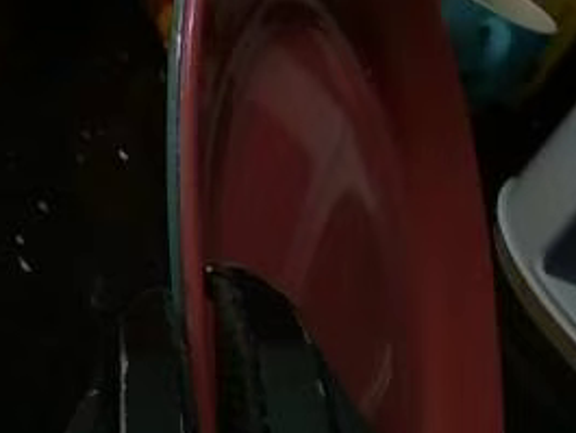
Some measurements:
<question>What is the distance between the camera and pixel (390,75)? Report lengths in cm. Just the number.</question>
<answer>21.9</answer>
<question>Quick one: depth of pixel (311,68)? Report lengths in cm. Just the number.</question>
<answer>19.1</answer>
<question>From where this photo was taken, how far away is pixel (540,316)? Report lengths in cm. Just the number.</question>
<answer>43.7</answer>
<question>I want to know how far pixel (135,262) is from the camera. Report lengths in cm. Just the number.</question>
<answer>30.3</answer>
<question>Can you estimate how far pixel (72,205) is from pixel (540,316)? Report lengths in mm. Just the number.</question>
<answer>236</answer>
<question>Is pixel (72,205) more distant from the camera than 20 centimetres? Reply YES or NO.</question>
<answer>YES</answer>
